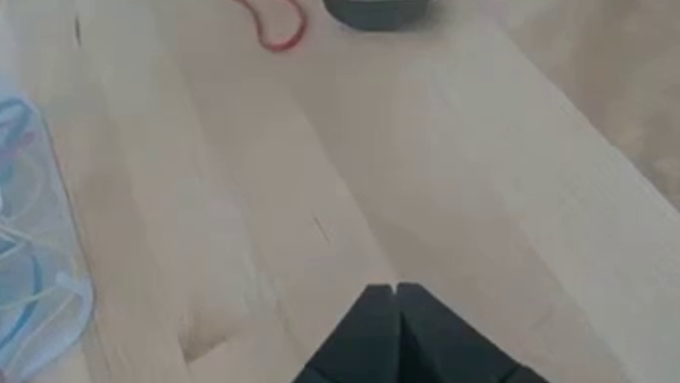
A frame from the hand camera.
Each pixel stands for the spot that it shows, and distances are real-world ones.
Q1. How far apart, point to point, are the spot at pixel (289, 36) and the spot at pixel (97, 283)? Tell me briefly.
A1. Approximately 15.5 centimeters.

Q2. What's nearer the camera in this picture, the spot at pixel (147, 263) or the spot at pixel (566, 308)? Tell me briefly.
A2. The spot at pixel (566, 308) is the nearer one.

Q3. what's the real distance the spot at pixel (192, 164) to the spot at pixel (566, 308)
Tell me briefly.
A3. About 18.6 centimeters apart.

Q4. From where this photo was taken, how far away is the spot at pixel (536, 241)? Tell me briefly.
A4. Roughly 23.1 centimeters.

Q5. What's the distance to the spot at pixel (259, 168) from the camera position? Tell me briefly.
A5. It's roughly 29.7 centimeters from the lens.

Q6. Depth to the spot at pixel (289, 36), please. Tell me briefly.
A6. I'd say 33.2 centimeters.

